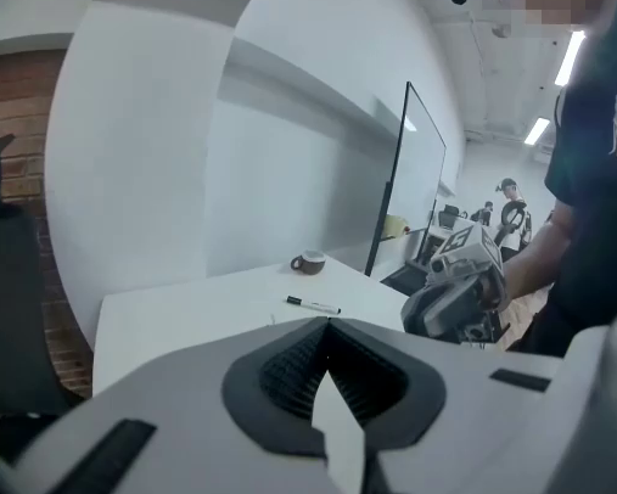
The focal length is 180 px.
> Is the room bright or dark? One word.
Bright
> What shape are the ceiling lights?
The ceiling lights are long, thin rectangles.
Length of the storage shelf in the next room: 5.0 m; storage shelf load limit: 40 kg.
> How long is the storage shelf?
The storage shelf is 5.0 m long.
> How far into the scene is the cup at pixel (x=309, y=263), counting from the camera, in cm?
about 63.0 centimetres
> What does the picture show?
A gripper camera view of a white table with a brown cup and a marker on it, with a person holding a device on the right and others in the background.
